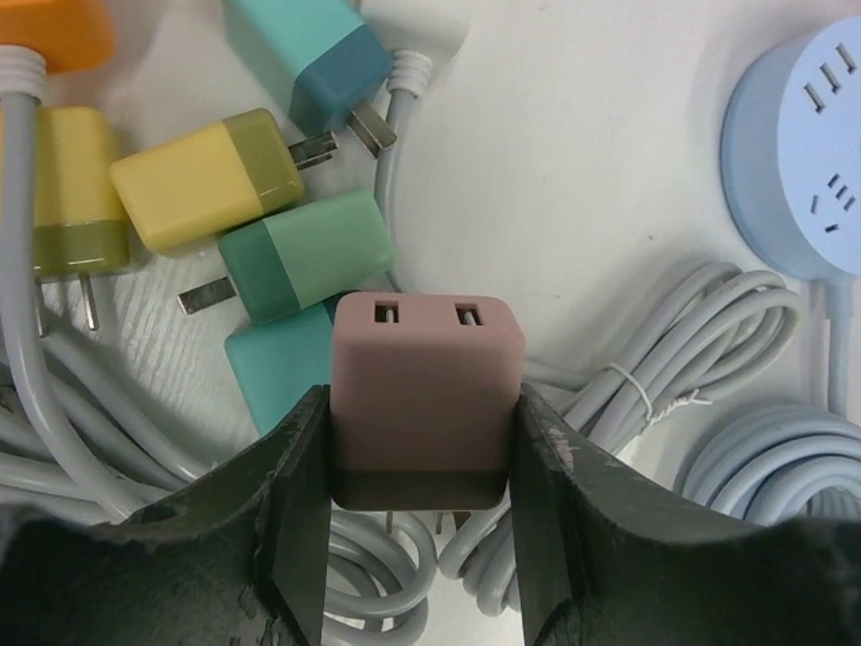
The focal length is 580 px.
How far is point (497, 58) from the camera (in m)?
0.217
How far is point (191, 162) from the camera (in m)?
0.150
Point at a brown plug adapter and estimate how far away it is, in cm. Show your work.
Location: (428, 384)
Endpoints: (422, 509), (430, 295)
Apparent size = √((430 - 422)² + (509 - 295)²) = 214 px
Actual size ≈ 4.7 cm
Distance from the camera = focal length × actual size / apparent size = 580 × 4.7 / 214 = 12.7 cm
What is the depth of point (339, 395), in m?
0.118
